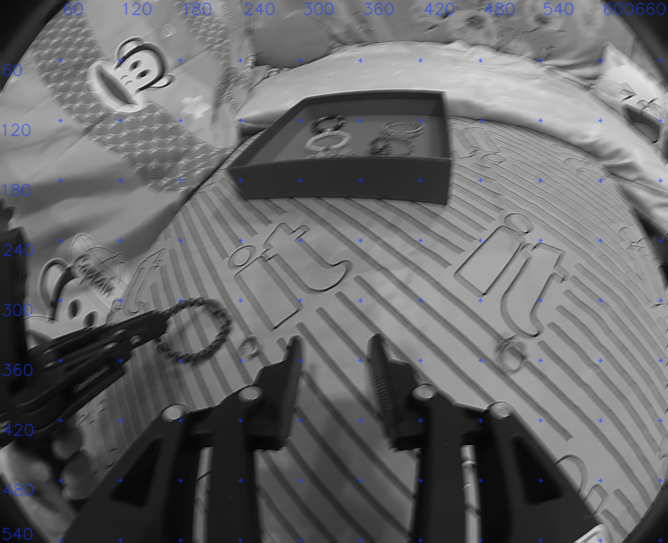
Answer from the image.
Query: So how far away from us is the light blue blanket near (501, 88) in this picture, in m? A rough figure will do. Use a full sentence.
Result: The distance between the lens and the light blue blanket near (501, 88) is 0.34 m.
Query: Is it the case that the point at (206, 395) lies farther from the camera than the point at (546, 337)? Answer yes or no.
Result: Yes.
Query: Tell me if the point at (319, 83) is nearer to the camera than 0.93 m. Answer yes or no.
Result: Yes.
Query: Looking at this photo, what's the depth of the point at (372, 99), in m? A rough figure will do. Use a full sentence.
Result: Measured from the camera, the point at (372, 99) is 0.34 m away.
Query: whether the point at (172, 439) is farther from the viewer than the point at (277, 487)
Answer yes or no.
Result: No.
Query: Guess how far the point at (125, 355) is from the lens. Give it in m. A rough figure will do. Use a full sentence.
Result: The camera is separated from the point at (125, 355) by 0.11 m.
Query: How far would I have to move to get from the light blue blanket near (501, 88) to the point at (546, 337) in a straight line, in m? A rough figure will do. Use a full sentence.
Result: The vector from the light blue blanket near (501, 88) to the point at (546, 337) has a length of 0.52 m.
